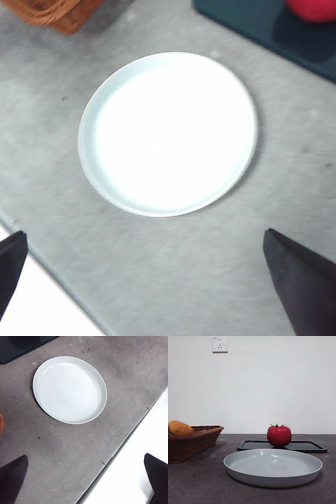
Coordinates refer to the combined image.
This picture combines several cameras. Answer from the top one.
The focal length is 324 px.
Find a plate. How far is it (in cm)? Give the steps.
Position in the image: (167, 133)
Edge pixels: (78, 134), (257, 134)
Apparent span = 257 - 78 = 179 px
True span: about 19.0 cm
Distance from the camera = focal length * true span / apparent span = 324 * 19.0 / 179 = 34.4 cm
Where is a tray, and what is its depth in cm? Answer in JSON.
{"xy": [284, 33], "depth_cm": 35.6}
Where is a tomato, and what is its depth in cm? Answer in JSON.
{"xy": [322, 3], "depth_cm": 31.5}
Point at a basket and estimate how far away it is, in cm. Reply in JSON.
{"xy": [57, 5], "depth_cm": 37.3}
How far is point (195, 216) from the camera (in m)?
0.322
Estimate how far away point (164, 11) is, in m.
0.409
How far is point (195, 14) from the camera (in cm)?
39.7
